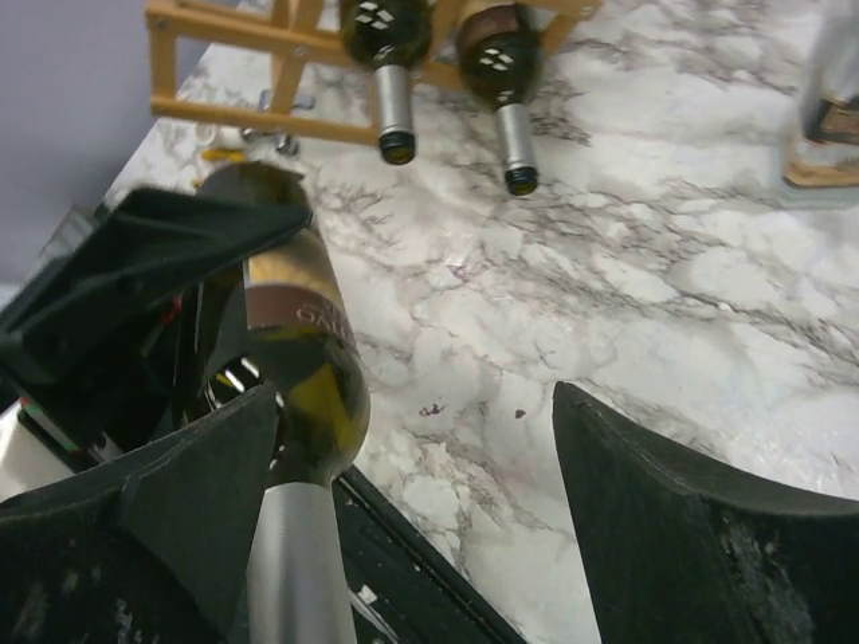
If you covered the half of the photo that does show the part of the rack near (287, 34), which half would stay visible, right or left?
Answer: right
Which side should I shove the wine bottle near (270, 321) from, right or left, so it slides out of the frame across the closer side edge?
Answer: right
Would the test x < width / 2 evaluate to true for the wine bottle near (270, 321)?
Answer: yes
